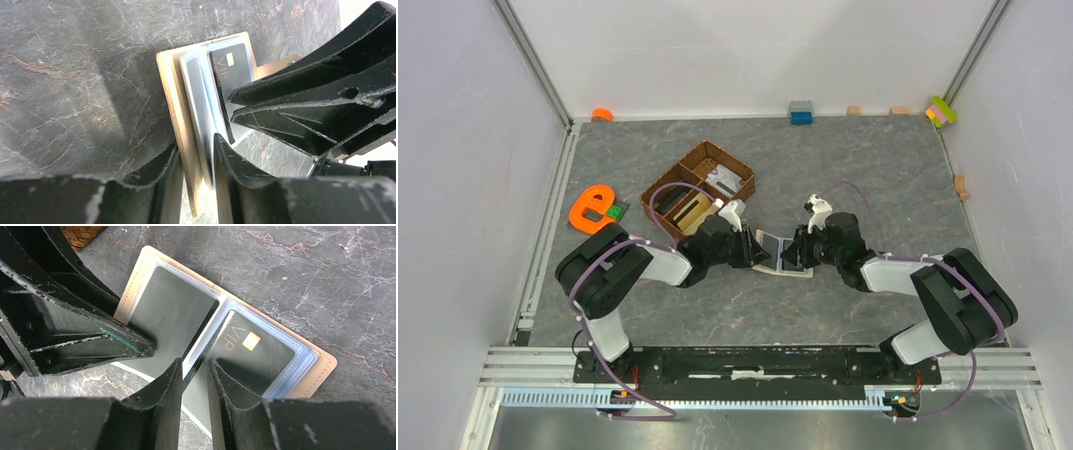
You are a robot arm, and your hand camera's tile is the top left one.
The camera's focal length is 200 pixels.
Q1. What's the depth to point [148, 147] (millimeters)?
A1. Roughly 142 millimeters.

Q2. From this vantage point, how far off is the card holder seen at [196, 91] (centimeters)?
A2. Roughly 12.4 centimeters.

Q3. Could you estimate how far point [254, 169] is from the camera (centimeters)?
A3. Roughly 8.3 centimeters.

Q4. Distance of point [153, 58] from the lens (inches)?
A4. Roughly 5.6 inches.

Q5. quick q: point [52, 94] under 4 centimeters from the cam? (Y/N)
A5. N.

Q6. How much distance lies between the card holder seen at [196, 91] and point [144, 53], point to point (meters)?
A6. Roughly 0.047 meters.

